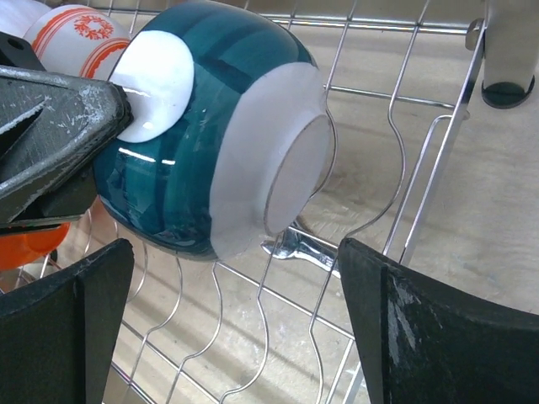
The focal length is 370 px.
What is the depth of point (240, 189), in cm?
13.2
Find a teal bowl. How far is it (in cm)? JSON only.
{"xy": [209, 176], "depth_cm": 12.5}
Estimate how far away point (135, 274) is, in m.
0.35
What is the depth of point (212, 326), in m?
0.30
